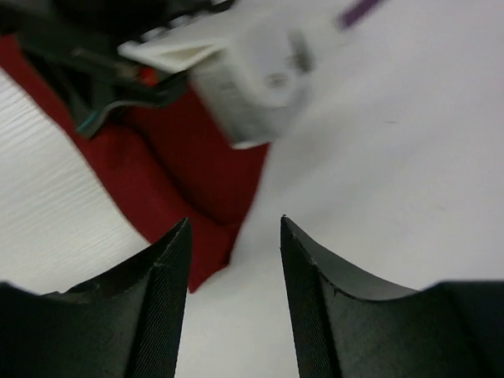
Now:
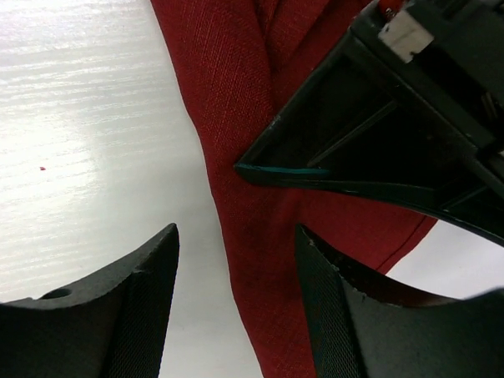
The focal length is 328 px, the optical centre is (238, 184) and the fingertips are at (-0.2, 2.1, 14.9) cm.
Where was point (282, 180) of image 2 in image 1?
[93, 127]
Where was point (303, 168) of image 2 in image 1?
[90, 116]
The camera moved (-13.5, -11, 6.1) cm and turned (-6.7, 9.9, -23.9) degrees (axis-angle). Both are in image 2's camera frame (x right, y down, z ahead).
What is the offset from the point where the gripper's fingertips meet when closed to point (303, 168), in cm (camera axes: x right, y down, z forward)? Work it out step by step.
Match in image 1: (90, 116)
Lens distortion: small
Without the rotation = (90, 116) rotated by (6.7, -9.9, 23.9) degrees = (65, -8)
Parallax in x = 65 - 303 = -238 px
Pixels from centre = 65 - 238 = -173 px
Depth = (focal length * move right - pixels from centre * move ahead) / parallax = (328 * (-13.5) - (-173) * 6.1) / (-238) = (-4428 - (-1055.3)) / (-238) = -3372.7 / (-238) = 14.2 cm
Right of the camera = (x - centre x) * depth / focal length = (303 - 238) * 14.2 / 328 = 2.8 cm
Down from the camera = (y - centre y) * depth / focal length = (168 - 184) * 14.2 / 328 = -0.7 cm
Offset = (right, down, depth) - fingertips = (2.8, -0.7, 14.2) - (-0.2, 2.1, 14.9) = (3.0, -2.8, -0.7) cm
Between the fingers? no
